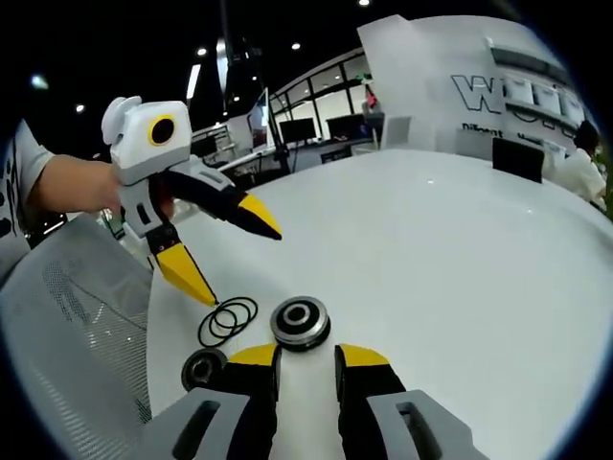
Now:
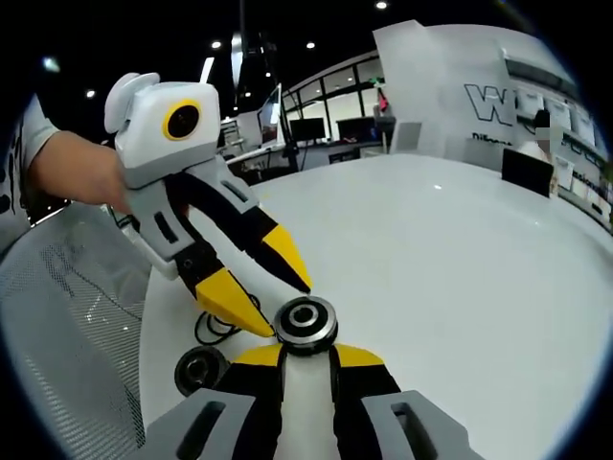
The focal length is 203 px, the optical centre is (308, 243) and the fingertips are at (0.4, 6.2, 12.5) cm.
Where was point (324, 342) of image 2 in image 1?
[317, 338]
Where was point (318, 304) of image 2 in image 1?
[310, 303]
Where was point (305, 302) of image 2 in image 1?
[297, 302]
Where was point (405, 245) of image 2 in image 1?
[396, 241]
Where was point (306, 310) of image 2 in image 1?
[299, 309]
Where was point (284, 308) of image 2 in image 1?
[279, 308]
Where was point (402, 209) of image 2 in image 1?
[393, 205]
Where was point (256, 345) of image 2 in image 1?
[252, 345]
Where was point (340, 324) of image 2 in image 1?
[335, 322]
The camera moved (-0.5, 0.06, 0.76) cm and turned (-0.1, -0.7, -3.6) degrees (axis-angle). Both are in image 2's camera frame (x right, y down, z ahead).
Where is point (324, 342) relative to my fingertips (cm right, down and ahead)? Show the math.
Same point in image 1: (317, 338)
Lens distortion: small
With the camera's turn undone = (317, 338) rotated by (0.1, 0.7, 3.6) degrees = (314, 338)
Disparity in x = 314 - 324 = -10 px
Pixels from centre = 314 - 308 = 6 px
Depth = (focal length * move right - pixels from centre * move ahead) / disparity = (203 * (-0.5) - 6 * 0.76) / (-10) = (-101.5 - 4.56) / (-10) = -106.06 / (-10) = 10.6 cm
Right of the camera ~ 0.9 cm
Down from the camera ~ 5.6 cm
Offset = (right, down, depth) - fingertips = (0.9, 5.6, 10.6) - (0.4, 6.2, 12.5) = (0.5, -0.6, -1.9) cm
Between the fingers? yes
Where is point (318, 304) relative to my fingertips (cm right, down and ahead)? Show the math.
Same point in image 1: (310, 303)
Lens distortion: small
With the camera's turn undone = (310, 303) rotated by (0.1, 0.7, 3.6) degrees = (309, 303)
Disparity in x = 309 - 318 = -9 px, too small to triangulate
Depth ~ 13.4 cm
Right of the camera = (x - centre x) * depth / focal length = (318 - 308) * 13.4 / 203 = 0.7 cm
Down from the camera = (y - centre y) * depth / focal length = (304 - 243) * 13.4 / 203 = 4.0 cm
Offset = (right, down, depth) - fingertips = (0.7, 4.0, 13.4) - (0.4, 6.2, 12.5) = (0.3, -2.2, 0.9) cm
Between the fingers? no
